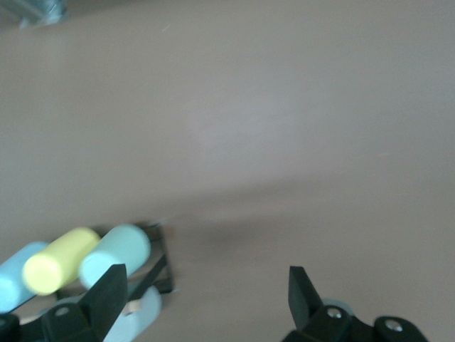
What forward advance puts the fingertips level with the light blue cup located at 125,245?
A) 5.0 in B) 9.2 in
B) 9.2 in
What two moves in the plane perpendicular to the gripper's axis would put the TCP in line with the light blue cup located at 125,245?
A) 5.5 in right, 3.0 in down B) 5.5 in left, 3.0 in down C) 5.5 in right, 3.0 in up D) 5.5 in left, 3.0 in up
B) 5.5 in left, 3.0 in down
